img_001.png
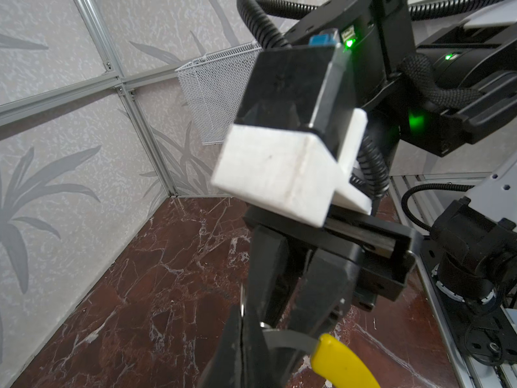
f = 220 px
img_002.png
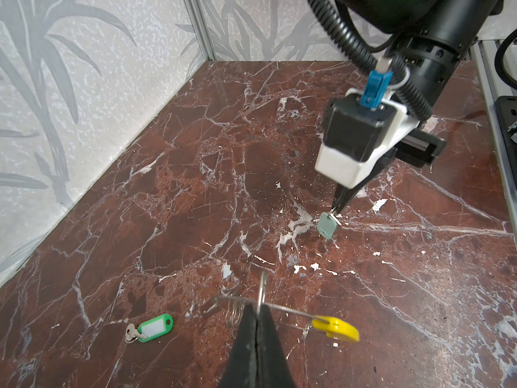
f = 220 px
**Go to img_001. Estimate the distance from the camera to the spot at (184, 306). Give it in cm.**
approximately 43.8 centimetres

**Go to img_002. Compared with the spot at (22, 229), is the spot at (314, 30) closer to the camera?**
nope

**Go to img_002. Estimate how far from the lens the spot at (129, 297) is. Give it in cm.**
approximately 31.9 centimetres

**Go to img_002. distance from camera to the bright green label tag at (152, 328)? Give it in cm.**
approximately 28.2 centimetres

